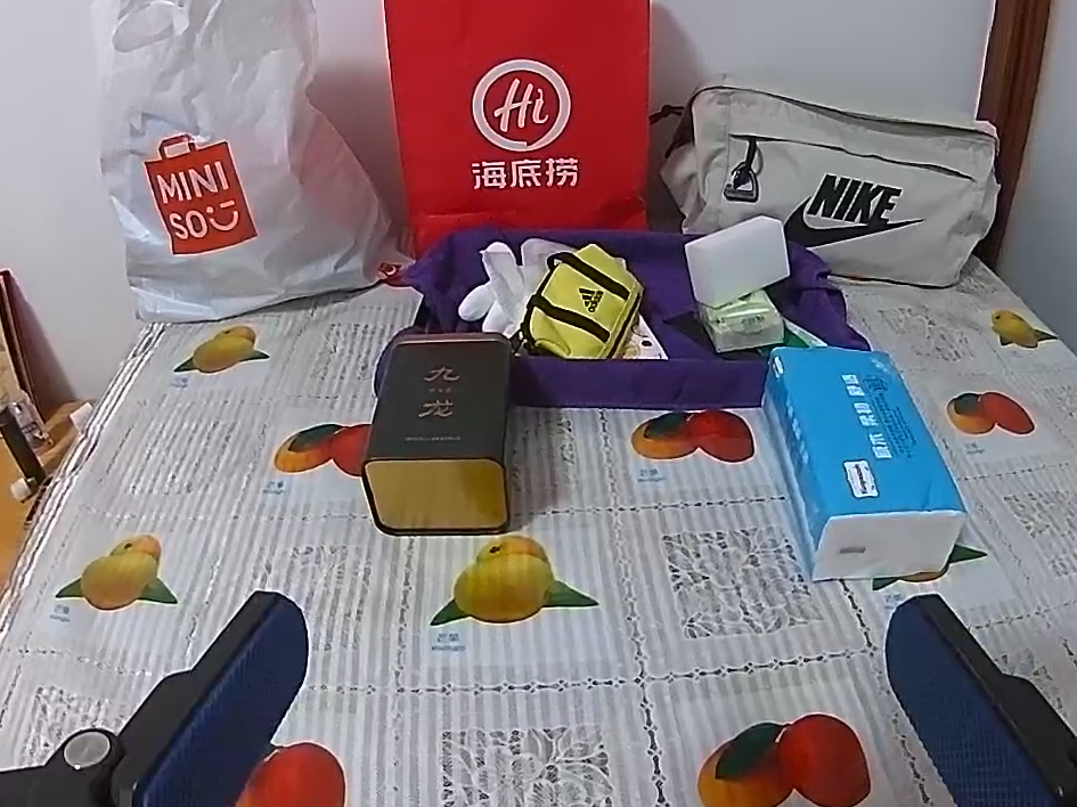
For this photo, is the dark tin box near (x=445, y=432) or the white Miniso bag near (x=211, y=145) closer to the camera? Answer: The dark tin box, by the look of it.
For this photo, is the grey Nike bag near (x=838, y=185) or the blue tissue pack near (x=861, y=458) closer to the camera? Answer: The blue tissue pack, by the look of it.
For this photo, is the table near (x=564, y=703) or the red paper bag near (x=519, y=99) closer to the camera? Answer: The table, by the look of it.
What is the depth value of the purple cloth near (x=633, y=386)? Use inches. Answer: 19.2in from the camera.
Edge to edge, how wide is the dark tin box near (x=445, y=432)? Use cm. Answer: 7.9cm, roughly.
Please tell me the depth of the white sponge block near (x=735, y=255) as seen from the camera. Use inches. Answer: It's 21.3in away.
